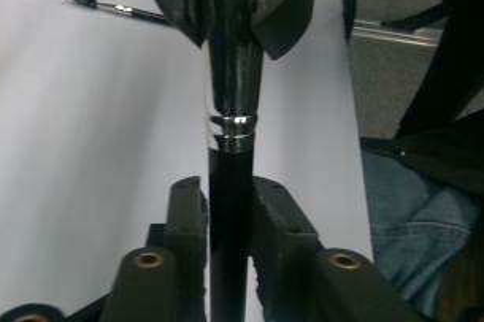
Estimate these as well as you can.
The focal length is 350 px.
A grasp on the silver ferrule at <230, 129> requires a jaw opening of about 1.1 cm.
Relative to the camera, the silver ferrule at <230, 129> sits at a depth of 8.3 cm.
